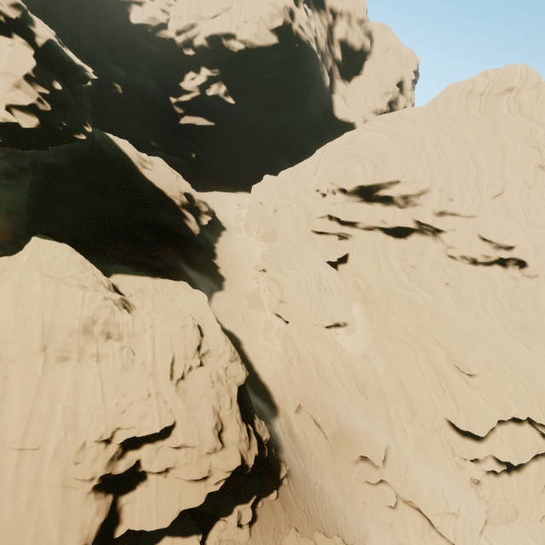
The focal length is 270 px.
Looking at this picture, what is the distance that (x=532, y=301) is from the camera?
2930 cm

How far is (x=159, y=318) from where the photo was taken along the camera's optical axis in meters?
18.0

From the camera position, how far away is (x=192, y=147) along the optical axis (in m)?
58.7

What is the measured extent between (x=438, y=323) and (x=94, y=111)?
59.9 m

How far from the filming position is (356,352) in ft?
91.9

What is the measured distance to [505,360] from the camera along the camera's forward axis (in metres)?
26.6

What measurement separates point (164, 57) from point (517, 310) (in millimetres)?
69461

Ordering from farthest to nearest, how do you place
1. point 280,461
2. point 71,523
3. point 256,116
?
1. point 256,116
2. point 280,461
3. point 71,523

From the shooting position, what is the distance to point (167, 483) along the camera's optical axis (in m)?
13.8

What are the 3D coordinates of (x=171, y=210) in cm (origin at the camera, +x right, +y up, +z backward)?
(-1182, 723, -3192)

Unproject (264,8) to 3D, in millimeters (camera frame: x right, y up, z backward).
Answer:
(-1522, 49599, -51281)

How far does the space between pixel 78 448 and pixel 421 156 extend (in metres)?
38.1

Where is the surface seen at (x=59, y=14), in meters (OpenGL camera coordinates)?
(-31.51, 38.05, -40.25)

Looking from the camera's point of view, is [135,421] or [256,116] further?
[256,116]

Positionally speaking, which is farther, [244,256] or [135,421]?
[244,256]

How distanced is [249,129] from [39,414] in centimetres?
6519

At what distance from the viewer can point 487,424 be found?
24172 millimetres

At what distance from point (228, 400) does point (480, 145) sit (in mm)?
39703

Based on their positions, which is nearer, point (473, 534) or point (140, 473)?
point (140, 473)

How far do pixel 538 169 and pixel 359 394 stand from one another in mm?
33045

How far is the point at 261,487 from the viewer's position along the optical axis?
61.7 ft

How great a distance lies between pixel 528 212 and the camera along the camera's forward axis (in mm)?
31031

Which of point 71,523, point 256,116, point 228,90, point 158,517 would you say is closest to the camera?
point 71,523
